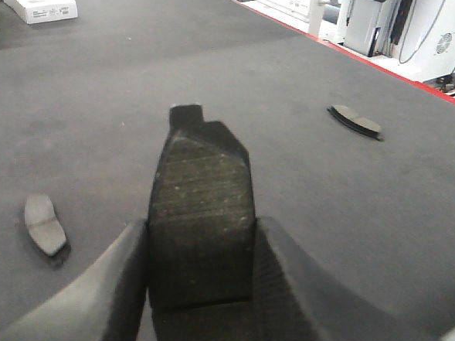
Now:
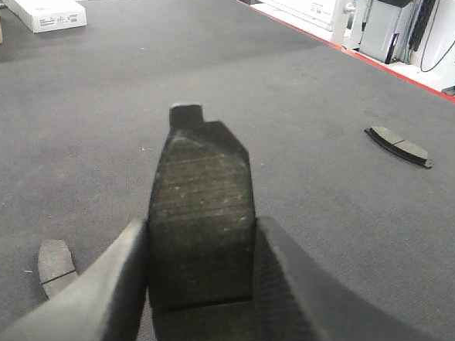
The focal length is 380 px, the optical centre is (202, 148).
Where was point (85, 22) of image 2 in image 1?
[76, 15]
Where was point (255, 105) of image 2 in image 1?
[230, 88]
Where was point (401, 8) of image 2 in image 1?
[381, 3]
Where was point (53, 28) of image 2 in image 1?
[46, 20]
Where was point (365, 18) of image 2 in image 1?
[349, 14]
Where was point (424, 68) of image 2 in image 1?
[402, 60]
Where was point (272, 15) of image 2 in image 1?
[256, 9]
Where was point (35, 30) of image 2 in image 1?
[28, 21]
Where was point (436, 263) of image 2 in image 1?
[374, 215]
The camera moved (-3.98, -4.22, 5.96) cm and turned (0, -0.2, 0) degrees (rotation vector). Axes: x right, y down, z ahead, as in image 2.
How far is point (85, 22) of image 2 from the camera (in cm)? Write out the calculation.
Match in image 1: (76, 15)
Lens distortion: small
Corrected for the turn = (76, 15) rotated by (0, 0.2, 0) degrees = (77, 15)
Shift in x = 77 − 85 = -8 px, too small to triangulate
Estimated depth ≈ 102.9 cm
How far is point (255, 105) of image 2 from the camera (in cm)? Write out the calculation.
Match in image 1: (230, 88)
Lens distortion: small
Corrected for the turn = (230, 88) rotated by (0, 0.2, 0) degrees = (231, 88)
Shift in x = 231 − 255 = -24 px
Pixels from centre = 231 − 202 = 29 px
Depth = (focal length × move right − pixels from centre × move ahead) / shift = (380 × (-3.98) − 29 × 5.96) / (-24) = (-1512.4 − 172.84) / (-24) = -1685.24 / (-24) = 70.2 cm
